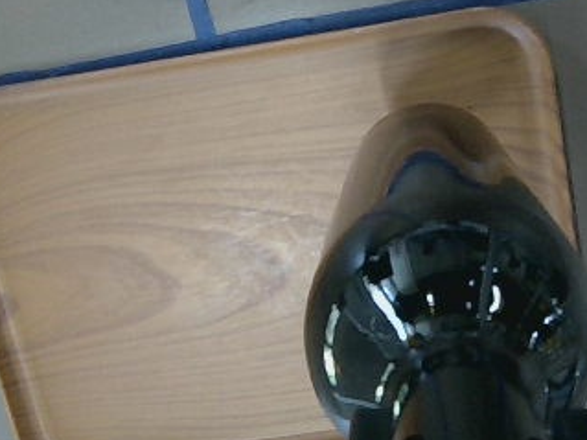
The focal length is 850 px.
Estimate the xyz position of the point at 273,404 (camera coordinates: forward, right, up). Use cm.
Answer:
(47.9, -1.0, -10.0)

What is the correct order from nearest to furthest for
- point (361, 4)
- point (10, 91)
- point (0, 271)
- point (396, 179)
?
point (396, 179) → point (361, 4) → point (10, 91) → point (0, 271)

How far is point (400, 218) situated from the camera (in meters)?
0.20

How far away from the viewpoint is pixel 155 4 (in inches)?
16.51

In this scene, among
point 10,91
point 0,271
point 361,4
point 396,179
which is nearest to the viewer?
point 396,179

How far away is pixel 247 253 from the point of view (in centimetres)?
45.3

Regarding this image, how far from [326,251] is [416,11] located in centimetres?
22.4

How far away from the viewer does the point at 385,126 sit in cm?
35.9

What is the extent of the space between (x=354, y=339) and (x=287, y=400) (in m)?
0.29

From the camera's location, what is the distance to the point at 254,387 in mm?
477

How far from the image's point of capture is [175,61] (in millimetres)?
425

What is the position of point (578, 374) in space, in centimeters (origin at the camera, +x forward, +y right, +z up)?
(19.1, 6.5, -3.6)

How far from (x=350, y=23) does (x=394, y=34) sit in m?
0.02

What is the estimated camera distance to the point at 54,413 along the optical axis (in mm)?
498

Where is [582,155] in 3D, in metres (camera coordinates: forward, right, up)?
(0.413, 0.145, 0.032)

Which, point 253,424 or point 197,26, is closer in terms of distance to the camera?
point 197,26

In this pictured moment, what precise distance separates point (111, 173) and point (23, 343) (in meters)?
0.11

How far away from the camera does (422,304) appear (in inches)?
7.20

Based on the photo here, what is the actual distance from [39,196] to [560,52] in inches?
10.77

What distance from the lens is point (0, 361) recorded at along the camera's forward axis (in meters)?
0.49

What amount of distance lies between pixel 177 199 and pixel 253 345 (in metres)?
0.09
